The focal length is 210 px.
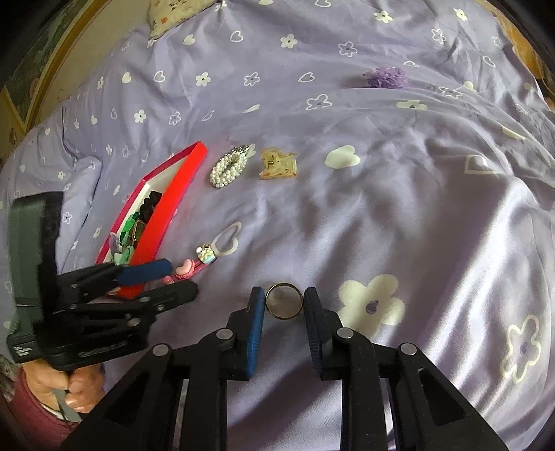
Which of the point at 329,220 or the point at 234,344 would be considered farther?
the point at 329,220

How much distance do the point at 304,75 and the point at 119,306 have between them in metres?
0.50

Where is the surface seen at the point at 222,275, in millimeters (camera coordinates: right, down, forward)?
(-48, 30, 166)

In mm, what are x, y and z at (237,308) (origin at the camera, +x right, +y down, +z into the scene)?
(-29, 47, 135)

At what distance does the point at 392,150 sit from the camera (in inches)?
7.04

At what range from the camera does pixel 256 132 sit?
0.30 meters

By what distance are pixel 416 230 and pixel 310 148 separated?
0.15 metres

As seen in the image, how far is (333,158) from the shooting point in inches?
8.01

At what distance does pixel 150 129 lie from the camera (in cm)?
48.9

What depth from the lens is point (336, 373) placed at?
0.07 metres

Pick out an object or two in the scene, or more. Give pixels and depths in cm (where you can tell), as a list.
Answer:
- purple bedspread (433, 226): 11.8 cm
- gold ring (283, 300)

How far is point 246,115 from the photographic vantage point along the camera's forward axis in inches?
13.92

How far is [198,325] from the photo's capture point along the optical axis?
13.6 centimetres

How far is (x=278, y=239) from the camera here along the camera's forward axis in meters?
0.17

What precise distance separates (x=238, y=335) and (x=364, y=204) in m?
0.13

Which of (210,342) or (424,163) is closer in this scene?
(210,342)

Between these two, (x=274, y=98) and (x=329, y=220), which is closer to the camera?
(x=329, y=220)

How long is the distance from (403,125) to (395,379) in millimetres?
239
